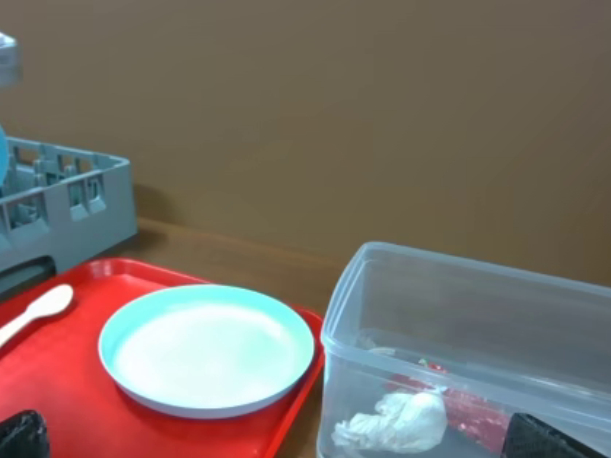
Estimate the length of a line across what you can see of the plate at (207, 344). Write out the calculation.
Real size ≈ 17.8 cm
Opposite edges: (99, 351), (312, 351)
Size in the image = 312 − 99 = 213 px
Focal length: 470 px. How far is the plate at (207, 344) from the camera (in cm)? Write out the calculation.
Distance from the camera = focal length × real size ÷ size in the image = 470 × 17.8 ÷ 213 = 39.3 cm
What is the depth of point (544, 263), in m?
0.540
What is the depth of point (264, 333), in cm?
44.7
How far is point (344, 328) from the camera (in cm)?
33.7
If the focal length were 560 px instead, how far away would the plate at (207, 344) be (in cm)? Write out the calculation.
Distance from the camera = focal length × real size ÷ size in the image = 560 × 17.8 ÷ 213 = 46.8 cm
